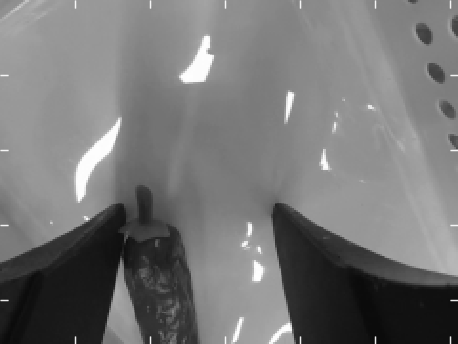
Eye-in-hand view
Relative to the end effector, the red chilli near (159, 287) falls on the left.
